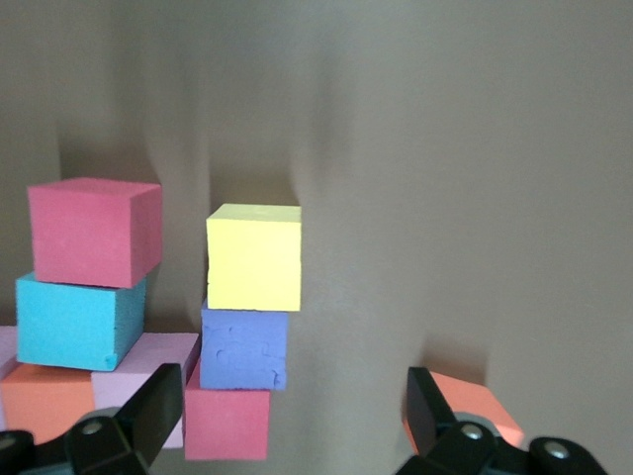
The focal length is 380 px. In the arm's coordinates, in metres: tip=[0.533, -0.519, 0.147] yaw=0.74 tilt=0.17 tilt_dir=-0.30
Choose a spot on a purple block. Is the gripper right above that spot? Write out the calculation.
Purple block: pixel (242, 356)
Where the gripper would land: (292, 312)
Error right in the picture ≈ -0.036 m
Error up in the picture ≈ -0.041 m
Picture right, in the arm's axes = (cos(yaw), sin(yaw)) = (cos(0.74), sin(0.74)) = (0.738, 0.674)
Picture up, in the arm's axes = (-sin(yaw), cos(yaw)) = (-0.674, 0.738)
Move = error right × picture right + error up × picture up = -0.036 × (0.738, 0.674) + (-0.041) × (-0.674, 0.738) = (0.001, -0.055) m
New position = tip + move = (0.533, -0.519) + (0.001, -0.055) = (0.534, -0.574) m
Length of the move = √(0.001² + (-0.055)²) = 0.055 m
Lined up (within 0.02 m)? 0.055 ≥ 0.02, so no
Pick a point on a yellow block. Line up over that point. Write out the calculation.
Yellow block: pixel (253, 239)
Where the gripper would land: (292, 312)
Error right in the picture ≈ -0.021 m
Error up in the picture ≈ 0.047 m
Picture right, in the arm's axes = (cos(yaw), sin(yaw)) = (cos(0.74), sin(0.74)) = (0.738, 0.674)
Picture up, in the arm's axes = (-sin(yaw), cos(yaw)) = (-0.674, 0.738)
Move = error right × picture right + error up × picture up = -0.021 × (0.738, 0.674) + 0.047 × (-0.674, 0.738) = (-0.047, 0.021) m
New position = tip + move = (0.533, -0.519) + (-0.047, 0.021) = (0.486, -0.498) m
Length of the move = √((-0.047)² + 0.021²) = 0.051 m
Lined up to begin with (within 0.02 m)? 0.051 ≥ 0.02, so no
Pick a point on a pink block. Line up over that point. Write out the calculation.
Pink block: pixel (95, 227)
Where the gripper would land: (292, 312)
Error right in the picture ≈ -0.117 m
Error up in the picture ≈ 0.056 m
Picture right, in the arm's axes = (cos(yaw), sin(yaw)) = (cos(0.74), sin(0.74)) = (0.738, 0.674)
Picture up, in the arm's axes = (-sin(yaw), cos(yaw)) = (-0.674, 0.738)
Move = error right × picture right + error up × picture up = -0.117 × (0.738, 0.674) + 0.056 × (-0.674, 0.738) = (-0.124, -0.038) m
New position = tip + move = (0.533, -0.519) + (-0.124, -0.038) = (0.409, -0.557) m
Length of the move = √((-0.124)² + (-0.038)²) = 0.130 m
Lined up to begin with (within 0.02 m)? 0.130 ≥ 0.02, so no
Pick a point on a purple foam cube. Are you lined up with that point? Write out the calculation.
Purple foam cube: pixel (7, 332)
Where the gripper would land: (292, 312)
Error right in the picture ≈ -0.219 m
Error up in the picture ≈ -0.032 m
Picture right, in the arm's axes = (cos(yaw), sin(yaw)) = (cos(0.74), sin(0.74)) = (0.738, 0.674)
Picture up, in the arm's axes = (-sin(yaw), cos(yaw)) = (-0.674, 0.738)
Move = error right × picture right + error up × picture up = -0.219 × (0.738, 0.674) + (-0.032) × (-0.674, 0.738) = (-0.140, -0.171) m
New position = tip + move = (0.533, -0.519) + (-0.140, -0.171) = (0.393, -0.690) m
Length of the move = √((-0.140)² + (-0.171)²) = 0.221 m
Lined up (within 0.02 m)? 0.221 ≥ 0.02, so no
